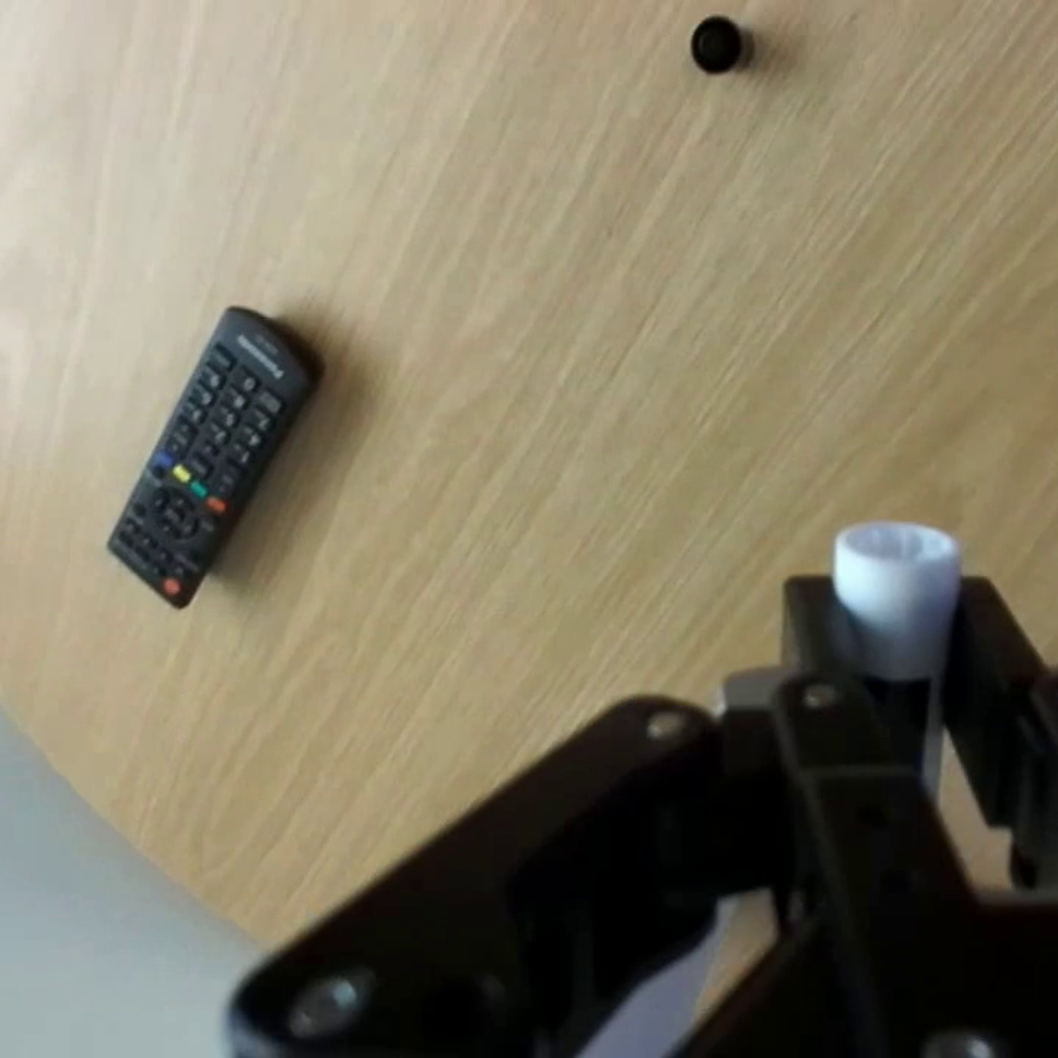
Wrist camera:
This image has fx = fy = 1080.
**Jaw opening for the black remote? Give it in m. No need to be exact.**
0.05 meters.

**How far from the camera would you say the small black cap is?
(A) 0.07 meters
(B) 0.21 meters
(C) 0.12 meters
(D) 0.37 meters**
(D)

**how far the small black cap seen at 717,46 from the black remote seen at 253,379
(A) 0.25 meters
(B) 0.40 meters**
(A)

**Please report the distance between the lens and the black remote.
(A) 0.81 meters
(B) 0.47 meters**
(B)

